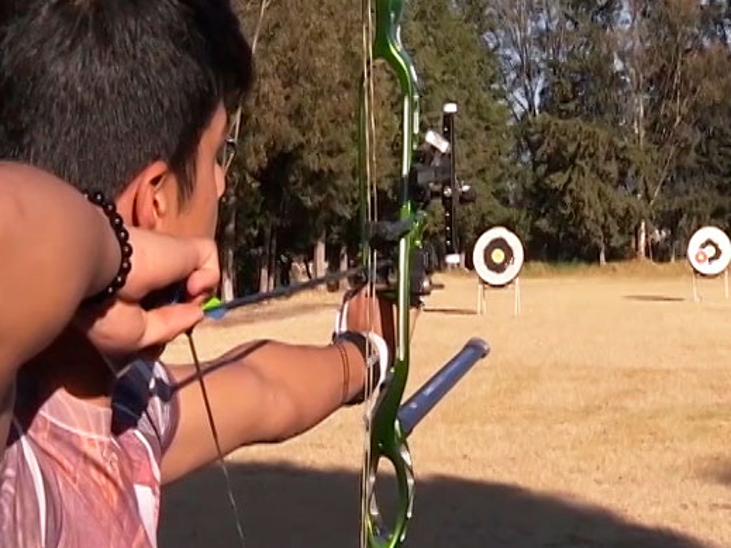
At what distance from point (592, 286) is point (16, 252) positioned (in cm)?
2274

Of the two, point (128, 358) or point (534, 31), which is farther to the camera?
point (534, 31)

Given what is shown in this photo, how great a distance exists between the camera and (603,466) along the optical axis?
5.62 meters

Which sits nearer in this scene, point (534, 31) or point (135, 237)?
point (135, 237)

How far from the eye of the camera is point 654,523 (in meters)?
4.50

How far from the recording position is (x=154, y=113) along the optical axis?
2.36 ft

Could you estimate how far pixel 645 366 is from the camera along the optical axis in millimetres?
9432

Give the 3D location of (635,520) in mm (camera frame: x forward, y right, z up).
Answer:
(4542, 845, -770)

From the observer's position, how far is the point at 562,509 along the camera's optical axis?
15.7ft

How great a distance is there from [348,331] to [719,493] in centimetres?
378

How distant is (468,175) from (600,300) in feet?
34.0

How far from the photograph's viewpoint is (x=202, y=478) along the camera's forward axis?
541 centimetres

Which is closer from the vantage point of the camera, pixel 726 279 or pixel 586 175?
pixel 726 279

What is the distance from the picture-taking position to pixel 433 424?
273 inches

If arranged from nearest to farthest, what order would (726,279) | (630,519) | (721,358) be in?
(630,519) → (721,358) → (726,279)

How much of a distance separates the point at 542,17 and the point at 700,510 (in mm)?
28524

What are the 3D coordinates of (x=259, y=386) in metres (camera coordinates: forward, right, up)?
(1.20, -0.09, -0.09)

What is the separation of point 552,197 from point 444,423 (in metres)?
24.6

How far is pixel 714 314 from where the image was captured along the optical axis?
47.8ft

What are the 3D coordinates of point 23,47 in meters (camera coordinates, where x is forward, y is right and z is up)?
(0.70, -0.16, 0.11)

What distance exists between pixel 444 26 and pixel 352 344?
1111 inches

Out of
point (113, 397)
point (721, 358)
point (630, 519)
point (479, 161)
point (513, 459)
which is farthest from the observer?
point (479, 161)

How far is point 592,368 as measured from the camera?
9.39 m
